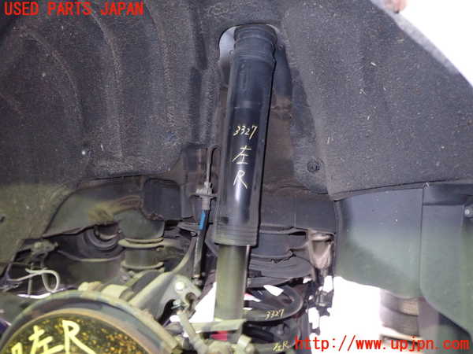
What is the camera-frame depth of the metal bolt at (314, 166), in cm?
67.0
